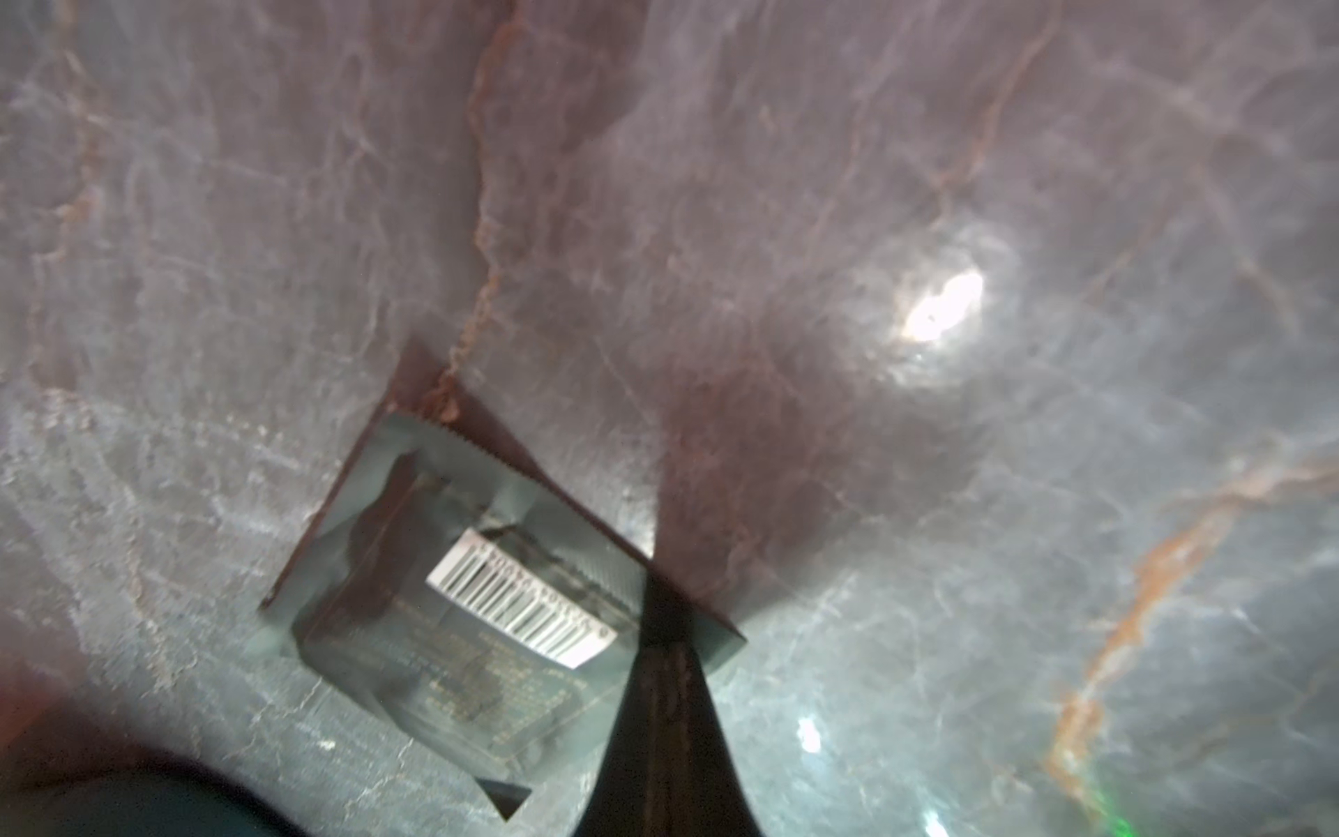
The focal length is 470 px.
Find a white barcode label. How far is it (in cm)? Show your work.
Location: (485, 582)
Edge pixels: (446, 554), (591, 657)
Apparent span = √((591 − 446)² + (657 − 554)²) = 178 px
Real span ≈ 3.6 cm
Depth = focal length × real span / apparent span = 470 × 3.6 / 178 = 9.5 cm
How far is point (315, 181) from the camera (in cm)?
6.8
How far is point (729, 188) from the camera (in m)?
0.061
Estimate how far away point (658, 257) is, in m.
0.065
